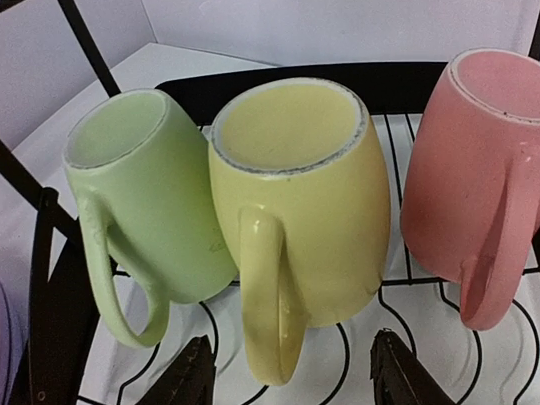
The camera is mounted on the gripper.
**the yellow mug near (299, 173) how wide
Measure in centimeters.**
About 6.5 cm

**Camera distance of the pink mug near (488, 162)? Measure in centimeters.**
About 11.7 cm

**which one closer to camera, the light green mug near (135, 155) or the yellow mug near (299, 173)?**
The yellow mug

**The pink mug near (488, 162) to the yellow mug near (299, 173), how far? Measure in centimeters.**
About 7.4 cm

